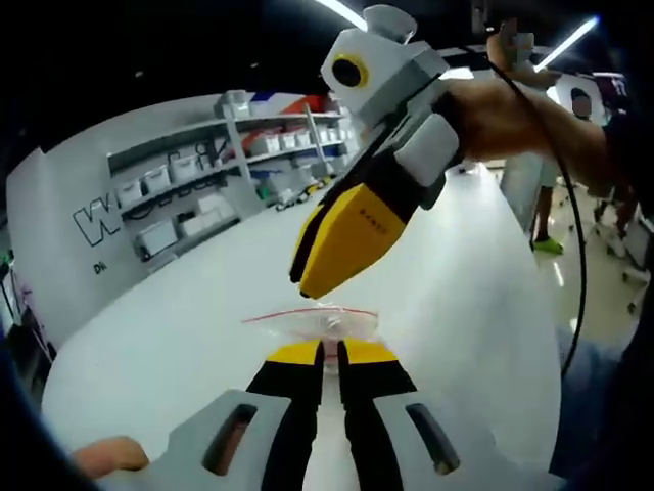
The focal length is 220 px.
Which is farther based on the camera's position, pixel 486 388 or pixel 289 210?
pixel 289 210

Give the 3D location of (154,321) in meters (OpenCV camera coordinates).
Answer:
(-0.386, 0.165, 0.334)

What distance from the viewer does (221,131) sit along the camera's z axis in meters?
2.098

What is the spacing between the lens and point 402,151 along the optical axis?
0.087 m

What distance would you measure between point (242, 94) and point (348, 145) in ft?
7.997

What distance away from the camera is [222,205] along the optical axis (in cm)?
199.4

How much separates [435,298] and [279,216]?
0.820 meters

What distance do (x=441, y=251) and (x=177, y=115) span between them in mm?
3247

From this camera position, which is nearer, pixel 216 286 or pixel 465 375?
pixel 465 375

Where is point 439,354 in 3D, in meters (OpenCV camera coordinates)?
(0.092, 0.091, 0.149)

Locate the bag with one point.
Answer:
[315,322]

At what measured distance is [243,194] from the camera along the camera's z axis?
1.778 metres

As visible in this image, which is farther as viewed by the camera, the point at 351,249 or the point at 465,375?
the point at 465,375

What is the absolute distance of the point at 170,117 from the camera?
1.848m

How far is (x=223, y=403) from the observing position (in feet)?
0.168

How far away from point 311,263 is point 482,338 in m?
0.166

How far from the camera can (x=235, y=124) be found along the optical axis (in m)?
2.102

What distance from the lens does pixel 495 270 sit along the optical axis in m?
0.212
